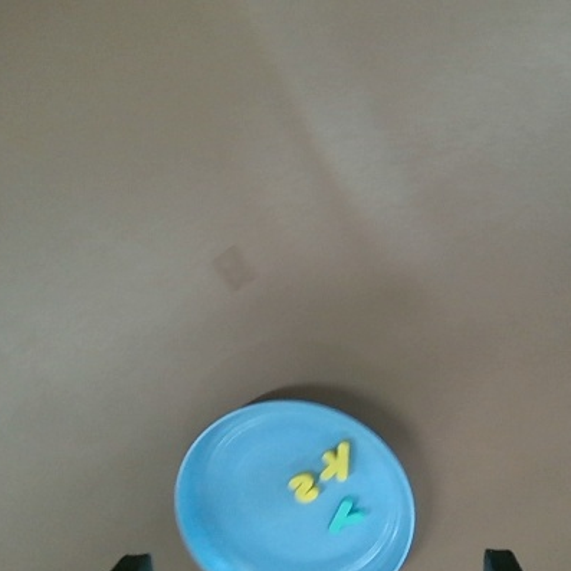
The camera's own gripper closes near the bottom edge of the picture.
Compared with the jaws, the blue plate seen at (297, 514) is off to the left.
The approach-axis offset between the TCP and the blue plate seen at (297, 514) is 302 mm.
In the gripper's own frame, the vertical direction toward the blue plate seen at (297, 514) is down.
